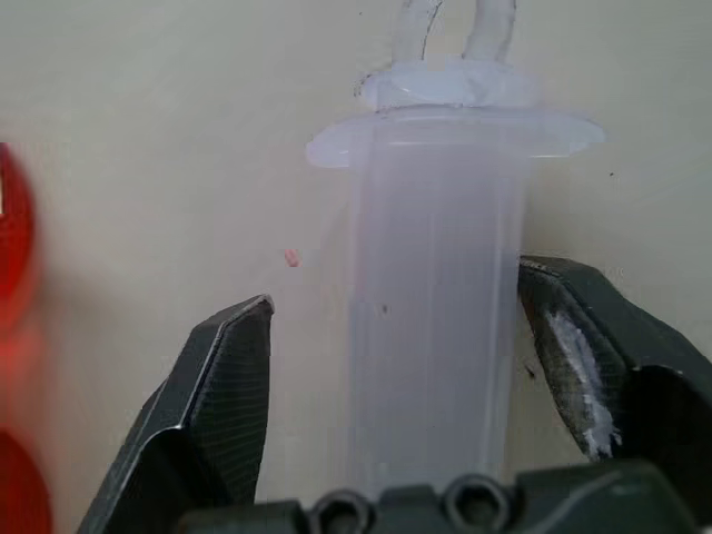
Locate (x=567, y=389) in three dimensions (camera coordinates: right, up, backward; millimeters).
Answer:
(36, -21, -72)

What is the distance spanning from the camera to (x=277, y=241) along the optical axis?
11.9 centimetres

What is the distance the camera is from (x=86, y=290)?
0.13m

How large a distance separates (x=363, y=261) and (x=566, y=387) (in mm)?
43

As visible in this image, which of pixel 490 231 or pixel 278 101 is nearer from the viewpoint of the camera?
pixel 490 231

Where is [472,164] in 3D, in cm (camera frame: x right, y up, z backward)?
(2.3, 1.9, -8.1)

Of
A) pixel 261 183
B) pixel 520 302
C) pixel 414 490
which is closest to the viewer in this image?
pixel 414 490

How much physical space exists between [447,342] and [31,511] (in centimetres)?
13.6

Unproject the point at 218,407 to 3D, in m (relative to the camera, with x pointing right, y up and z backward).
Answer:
(-0.021, -0.022, -0.068)

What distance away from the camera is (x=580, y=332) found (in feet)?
0.23

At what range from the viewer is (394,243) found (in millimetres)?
85

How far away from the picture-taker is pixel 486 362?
0.274 ft

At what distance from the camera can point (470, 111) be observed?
0.266 feet

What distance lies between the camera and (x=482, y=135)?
0.08 m

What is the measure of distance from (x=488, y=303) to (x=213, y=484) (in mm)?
56

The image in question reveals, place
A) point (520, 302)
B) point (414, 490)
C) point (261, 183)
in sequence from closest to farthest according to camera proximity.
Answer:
point (414, 490) → point (520, 302) → point (261, 183)

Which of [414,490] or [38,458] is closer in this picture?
[414,490]

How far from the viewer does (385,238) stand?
0.280ft

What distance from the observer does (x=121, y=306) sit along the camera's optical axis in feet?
0.41

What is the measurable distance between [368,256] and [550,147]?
4.3 cm

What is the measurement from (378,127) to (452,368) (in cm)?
4.9

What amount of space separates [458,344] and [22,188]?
0.468 ft

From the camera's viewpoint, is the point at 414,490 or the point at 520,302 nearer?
the point at 414,490
